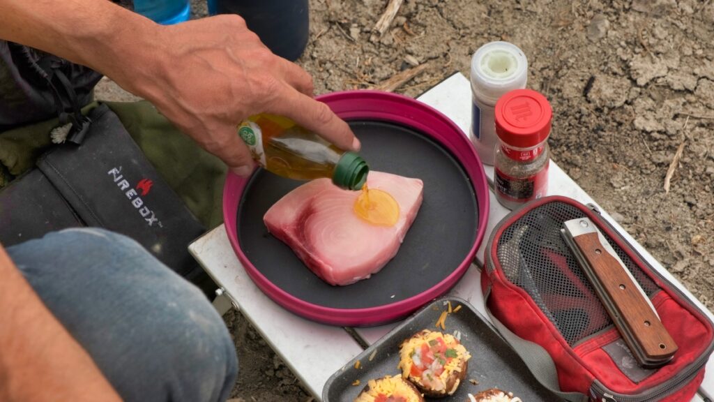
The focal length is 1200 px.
Q: Roughly how far is the raw swordfish steak @ (341, 227) from the black pepper in shaker @ (521, 146) in the actual scene? I need it in centimetres. Just the number.
A: 16.4
Q: Where along the depth axis is the black pepper in shaker @ (521, 146), counting from the camera? I need it in centimetres. Just the number.
A: 92.3
Q: Say the depth of the white plastic container @ (491, 87). I need it in centimetres. Just the number.
A: 96.2
Q: Find the depth of the surface at (238, 77). I need it in centimetres. Just the number.
A: 94.1
Q: Guess how far the olive oil bottle @ (300, 152) is from the lens. I need it in centimetres. Just the number.
A: 99.5
